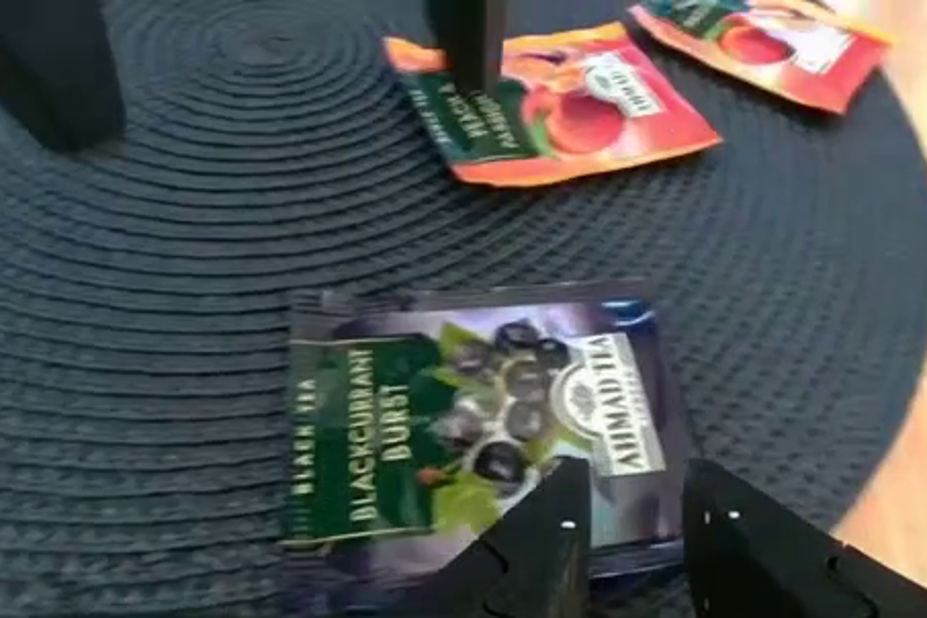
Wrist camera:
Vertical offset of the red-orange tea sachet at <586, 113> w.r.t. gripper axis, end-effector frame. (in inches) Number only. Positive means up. 2.4
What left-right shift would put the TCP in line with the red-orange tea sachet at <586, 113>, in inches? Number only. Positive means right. -0.1
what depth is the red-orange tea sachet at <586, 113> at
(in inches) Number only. 7.3
